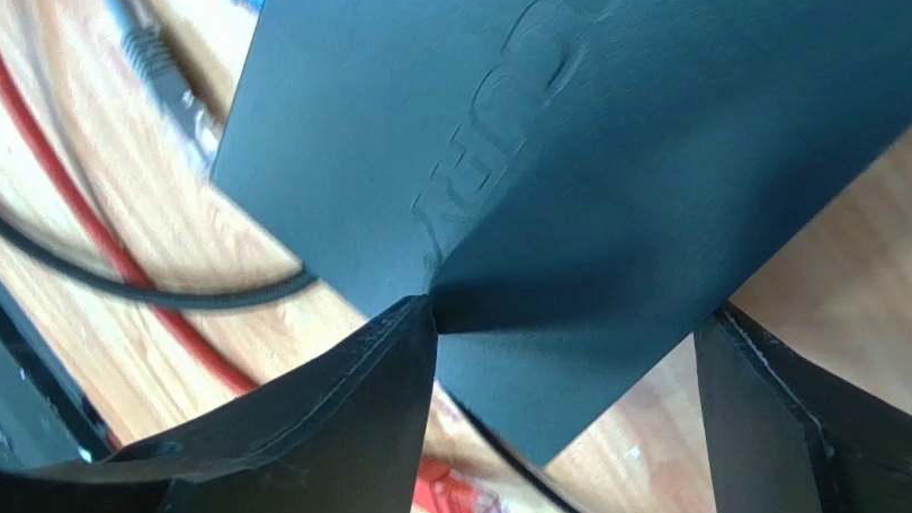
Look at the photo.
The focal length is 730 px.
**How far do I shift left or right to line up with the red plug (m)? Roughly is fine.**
left by 0.03

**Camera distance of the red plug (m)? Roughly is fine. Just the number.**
0.21

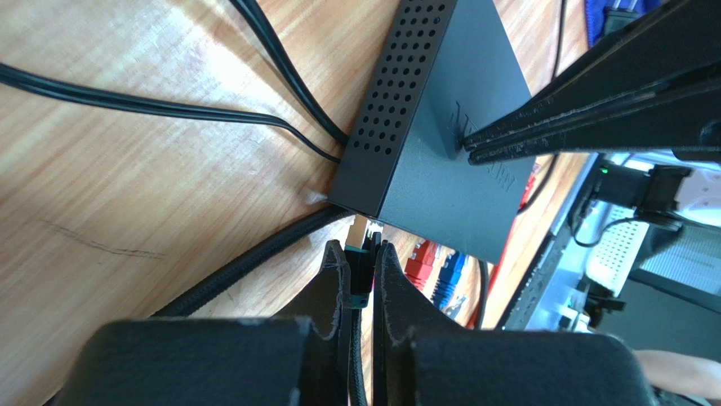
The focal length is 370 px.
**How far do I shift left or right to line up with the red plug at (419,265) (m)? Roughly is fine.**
right by 0.03

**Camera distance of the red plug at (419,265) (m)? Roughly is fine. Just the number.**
0.18

